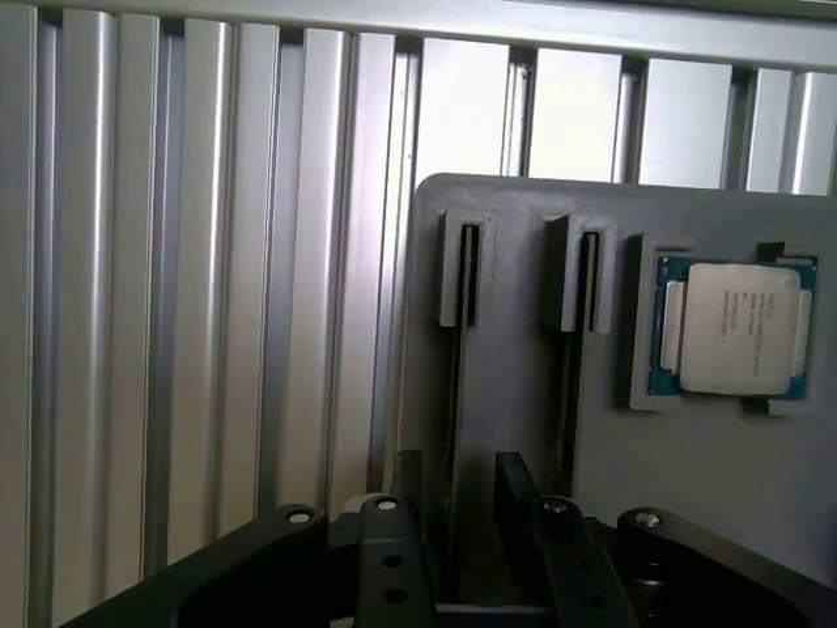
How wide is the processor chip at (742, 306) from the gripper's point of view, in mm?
Around 38mm
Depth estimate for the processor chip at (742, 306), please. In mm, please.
Around 164mm
